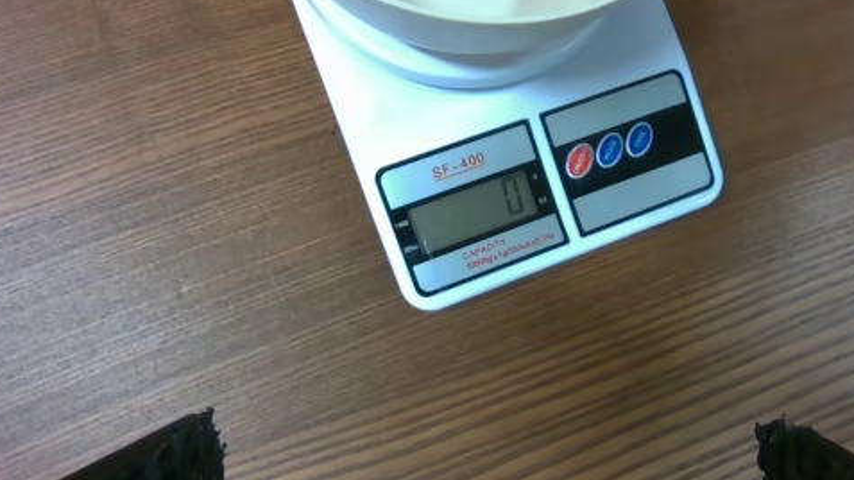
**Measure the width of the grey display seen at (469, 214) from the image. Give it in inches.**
Around 0.8 in, I'd say.

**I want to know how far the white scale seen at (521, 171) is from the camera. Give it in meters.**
About 0.244 m.

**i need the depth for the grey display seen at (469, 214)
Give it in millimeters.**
Its depth is about 241 mm.

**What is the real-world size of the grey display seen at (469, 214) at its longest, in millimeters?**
51 mm.

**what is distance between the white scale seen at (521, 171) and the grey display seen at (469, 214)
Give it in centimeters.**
Roughly 2.8 cm in a straight line.

